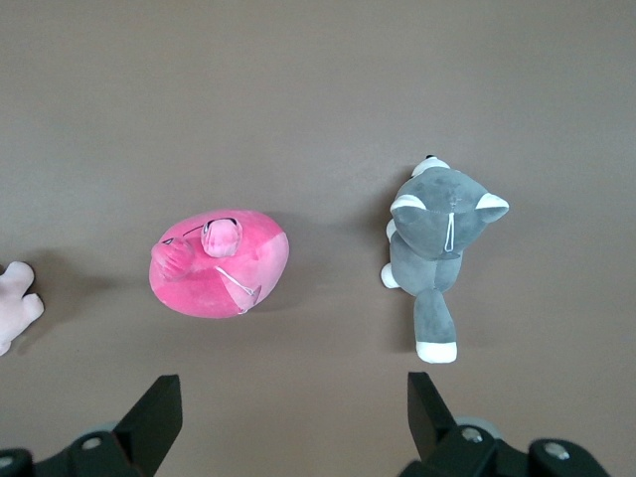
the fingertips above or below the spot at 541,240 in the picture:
Below.
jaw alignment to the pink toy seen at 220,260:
Left by 10.4 centimetres, up by 0.2 centimetres.
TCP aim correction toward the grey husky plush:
Right by 15.5 centimetres, up by 6.0 centimetres.
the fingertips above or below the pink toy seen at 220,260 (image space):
Below.
